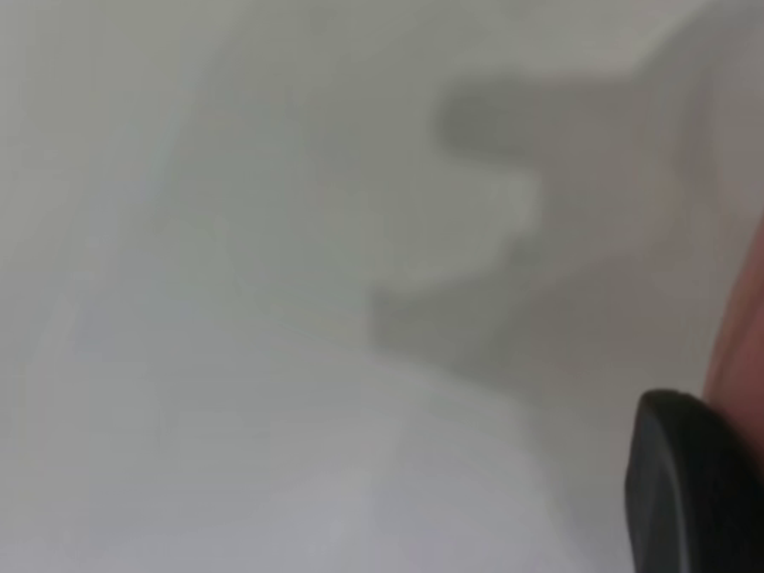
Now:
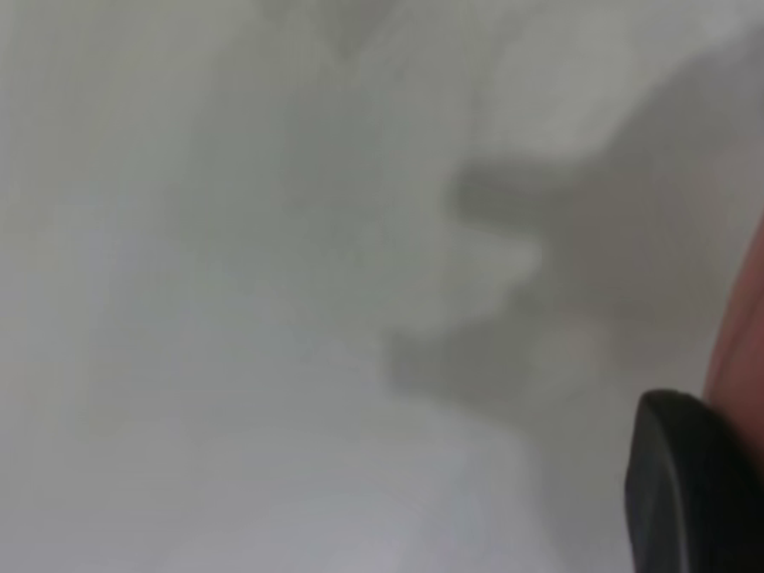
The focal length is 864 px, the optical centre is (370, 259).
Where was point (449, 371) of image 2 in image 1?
[570, 311]
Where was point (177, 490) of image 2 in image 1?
[239, 410]
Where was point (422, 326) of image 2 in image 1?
[545, 255]
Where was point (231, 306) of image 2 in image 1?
[321, 210]
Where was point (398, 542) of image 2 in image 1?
[485, 495]
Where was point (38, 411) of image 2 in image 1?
[88, 305]
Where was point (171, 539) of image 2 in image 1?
[227, 463]
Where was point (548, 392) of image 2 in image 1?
[685, 347]
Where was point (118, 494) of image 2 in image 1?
[171, 407]
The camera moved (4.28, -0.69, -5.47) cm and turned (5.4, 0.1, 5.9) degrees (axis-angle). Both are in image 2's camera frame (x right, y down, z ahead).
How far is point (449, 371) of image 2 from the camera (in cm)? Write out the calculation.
Same point in image 1: (570, 311)
Lens distortion: small
With the camera's turn undone = (570, 311) rotated by (-5.4, -0.1, -5.9) degrees = (579, 372)
Shift in x = 579 - 449 = 130 px
Pixels from centre = 579 - 370 = 209 px
Depth = (focal length · move right - pixels from centre · move ahead) / shift = (864 · 4.28 - 209 · (-5.47)) / 130 = (3697.92 - (-1143.23)) / 130 = 4841.15 / 130 = 37.2 cm
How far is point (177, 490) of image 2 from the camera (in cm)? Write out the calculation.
Same point in image 1: (239, 410)
Lens distortion: small
With the camera's turn undone = (239, 410) rotated by (-5.4, -0.1, -5.9) degrees = (255, 509)
Shift in x = 255 - 177 = 78 px
Pixels from centre = 255 - 370 = -115 px
Depth = (focal length · move right - pixels from centre · move ahead) / shift = (864 · 4.28 - (-115) · (-5.47)) / 78 = (3697.92 - 629.05) / 78 = 3068.87 / 78 = 39.3 cm
